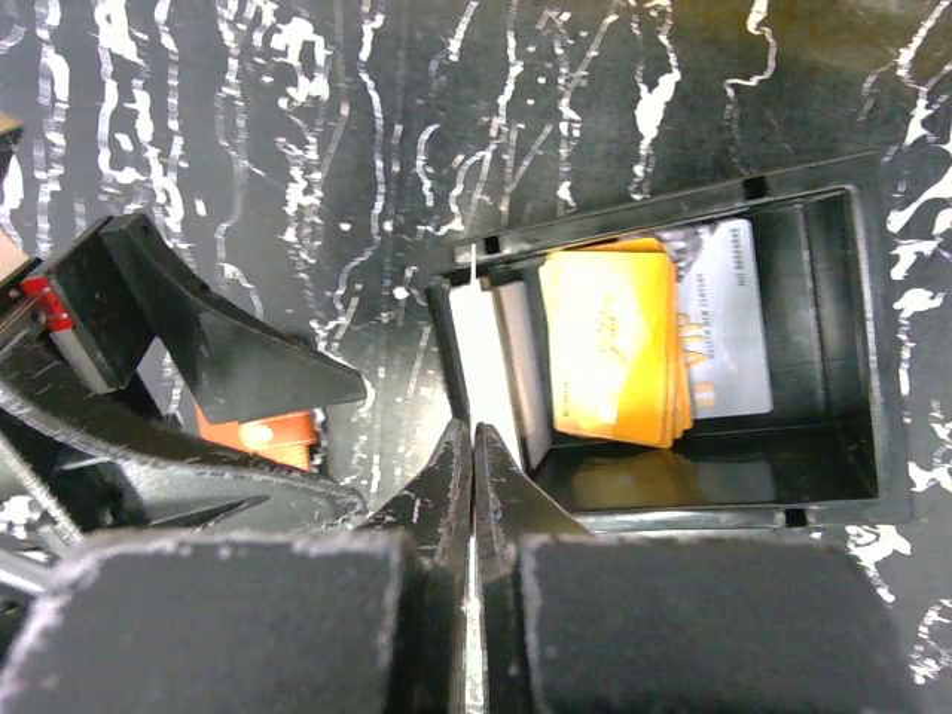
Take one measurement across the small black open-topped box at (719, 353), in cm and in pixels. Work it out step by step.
True size ≈ 16.9 cm
Endpoints: (447, 380), (894, 337)
Size in the image = √((894 − 447)² + (380 − 337)²) = 449 px
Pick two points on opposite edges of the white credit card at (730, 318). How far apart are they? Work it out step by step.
True size ≈ 3.4 cm
Endpoints: (680, 328), (760, 313)
Size in the image = √((760 − 680)² + (328 − 313)²) = 81 px
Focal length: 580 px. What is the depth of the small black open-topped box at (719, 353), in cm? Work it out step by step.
Distance from the camera = focal length × true size / size in the image = 580 × 16.9 / 449 = 21.8 cm
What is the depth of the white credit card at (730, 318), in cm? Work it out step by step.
Distance from the camera = focal length × true size / size in the image = 580 × 3.4 / 81 = 24.3 cm
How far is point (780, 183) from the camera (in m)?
0.19
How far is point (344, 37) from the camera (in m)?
0.30
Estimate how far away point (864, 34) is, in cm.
22.6
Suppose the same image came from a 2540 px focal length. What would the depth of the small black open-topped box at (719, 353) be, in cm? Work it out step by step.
Distance from the camera = focal length × true size / size in the image = 2540 × 16.9 / 449 = 95.6 cm
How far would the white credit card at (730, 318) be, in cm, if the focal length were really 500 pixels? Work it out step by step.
Distance from the camera = focal length × true size / size in the image = 500 × 3.4 / 81 = 21.0 cm
